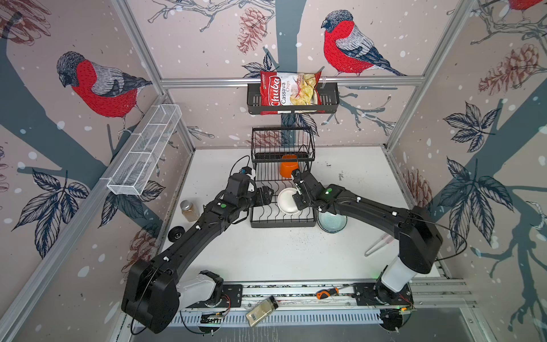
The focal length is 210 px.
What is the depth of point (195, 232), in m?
0.499
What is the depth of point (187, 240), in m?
0.479
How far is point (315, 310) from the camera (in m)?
0.721
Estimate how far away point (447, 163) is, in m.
0.830
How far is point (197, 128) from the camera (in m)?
1.176
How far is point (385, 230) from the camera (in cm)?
49.9
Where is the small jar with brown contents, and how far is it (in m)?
(189, 211), 0.878 m
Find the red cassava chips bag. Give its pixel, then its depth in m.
(281, 93), 0.885 m
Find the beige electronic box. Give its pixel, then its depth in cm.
(255, 315), 67.6 cm
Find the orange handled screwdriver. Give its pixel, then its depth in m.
(324, 293), 0.735 m
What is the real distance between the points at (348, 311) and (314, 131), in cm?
85.8
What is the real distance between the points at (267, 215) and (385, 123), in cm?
82.7
